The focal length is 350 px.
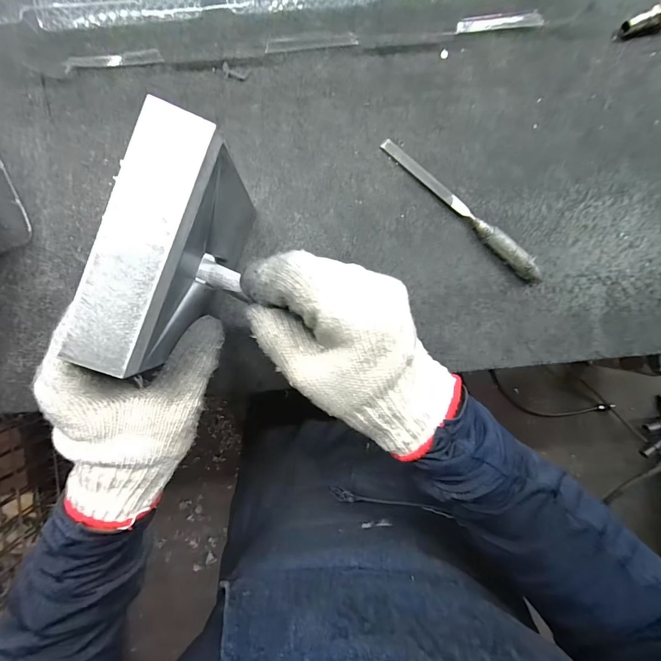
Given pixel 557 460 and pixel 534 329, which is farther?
pixel 557 460

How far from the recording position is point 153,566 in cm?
104.7

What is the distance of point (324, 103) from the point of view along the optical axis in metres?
0.29

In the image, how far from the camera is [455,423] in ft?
0.69

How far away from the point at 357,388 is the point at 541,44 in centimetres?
34.4

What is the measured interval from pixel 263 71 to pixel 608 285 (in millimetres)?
357

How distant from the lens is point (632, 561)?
21.6 cm

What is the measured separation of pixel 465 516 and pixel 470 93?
345 mm

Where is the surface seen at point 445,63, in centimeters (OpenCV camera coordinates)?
(9.9, -22.9, 29.8)

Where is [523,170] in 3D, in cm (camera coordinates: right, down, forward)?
(17.1, -14.1, 30.7)

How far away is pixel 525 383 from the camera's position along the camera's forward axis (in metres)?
1.12

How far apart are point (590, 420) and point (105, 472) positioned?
4.416 ft

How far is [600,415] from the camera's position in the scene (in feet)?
3.66

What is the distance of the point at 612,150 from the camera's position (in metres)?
0.31

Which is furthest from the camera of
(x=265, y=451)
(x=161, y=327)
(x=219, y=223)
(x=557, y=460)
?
(x=557, y=460)

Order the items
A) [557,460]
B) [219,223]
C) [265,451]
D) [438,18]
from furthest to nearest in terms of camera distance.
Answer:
[557,460], [265,451], [438,18], [219,223]

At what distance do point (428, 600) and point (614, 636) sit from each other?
11.0 centimetres

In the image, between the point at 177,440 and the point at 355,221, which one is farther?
the point at 355,221

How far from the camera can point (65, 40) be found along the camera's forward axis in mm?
279

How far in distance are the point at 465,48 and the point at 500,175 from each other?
0.11 m

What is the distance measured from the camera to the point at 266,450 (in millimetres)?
421

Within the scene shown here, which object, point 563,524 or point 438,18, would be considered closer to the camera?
point 563,524

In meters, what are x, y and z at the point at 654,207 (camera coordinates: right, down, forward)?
(0.295, -0.112, 0.316)
